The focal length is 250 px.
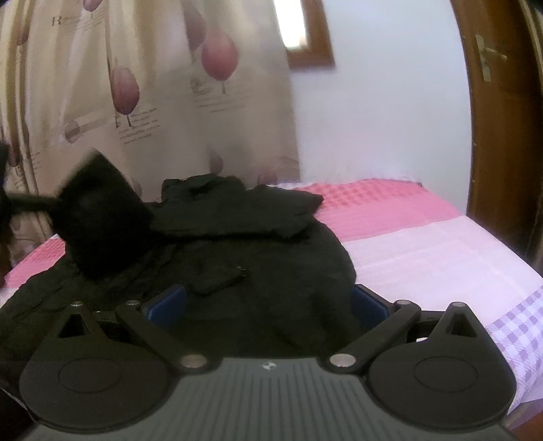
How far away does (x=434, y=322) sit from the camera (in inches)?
3.05

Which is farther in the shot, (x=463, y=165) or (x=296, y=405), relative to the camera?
(x=463, y=165)

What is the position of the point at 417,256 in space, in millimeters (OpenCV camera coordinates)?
(199, 34, 306)

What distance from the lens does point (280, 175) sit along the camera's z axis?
56.8 centimetres

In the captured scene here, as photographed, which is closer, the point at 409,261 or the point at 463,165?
the point at 409,261

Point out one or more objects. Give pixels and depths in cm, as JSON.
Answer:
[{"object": "bed", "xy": [425, 258], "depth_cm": 29.9}, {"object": "black jacket", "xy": [258, 237], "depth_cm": 36.8}]

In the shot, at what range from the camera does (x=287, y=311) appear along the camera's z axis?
0.758 feet

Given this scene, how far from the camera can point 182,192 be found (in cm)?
56.2

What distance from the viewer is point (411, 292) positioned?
250 mm

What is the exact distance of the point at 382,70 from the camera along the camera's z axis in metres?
0.47

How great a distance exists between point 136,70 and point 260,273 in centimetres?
55.6

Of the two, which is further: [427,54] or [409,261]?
[427,54]

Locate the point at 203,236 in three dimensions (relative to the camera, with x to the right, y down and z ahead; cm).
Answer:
(-10.5, 0.7, 37.7)

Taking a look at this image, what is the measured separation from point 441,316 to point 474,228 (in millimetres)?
361

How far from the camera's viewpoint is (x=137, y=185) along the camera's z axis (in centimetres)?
58.1

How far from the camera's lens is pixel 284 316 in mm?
225

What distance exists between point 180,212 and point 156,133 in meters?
0.22

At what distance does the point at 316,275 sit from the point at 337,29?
1.769 feet
